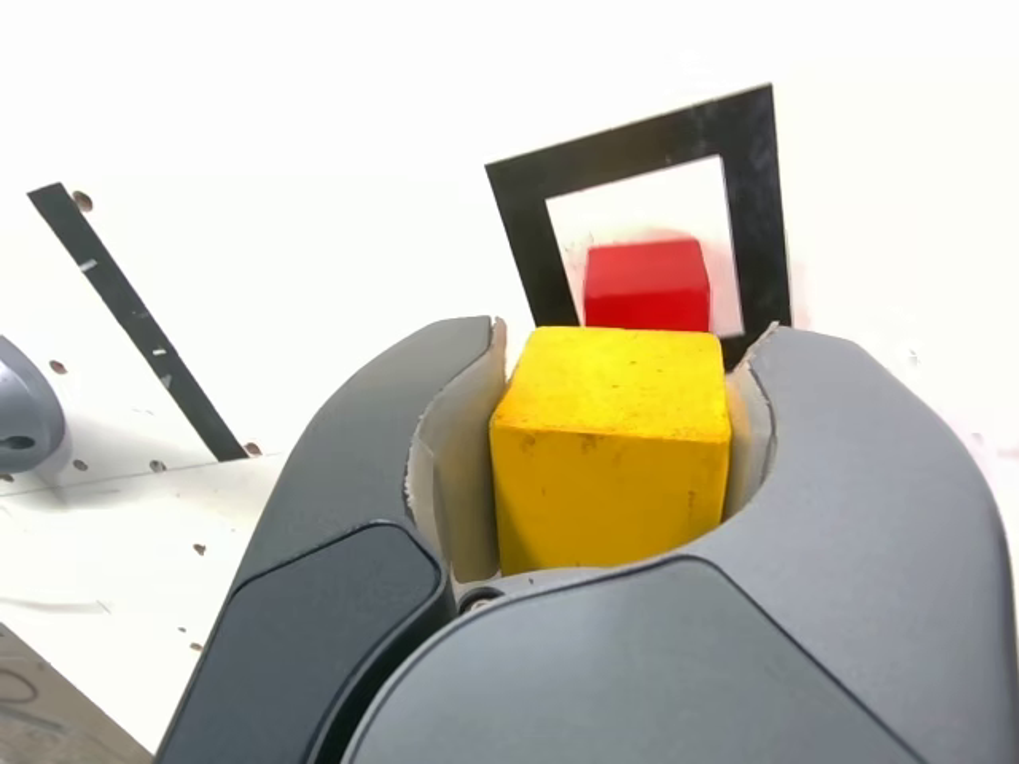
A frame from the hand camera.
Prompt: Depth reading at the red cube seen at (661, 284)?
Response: 19.8 cm

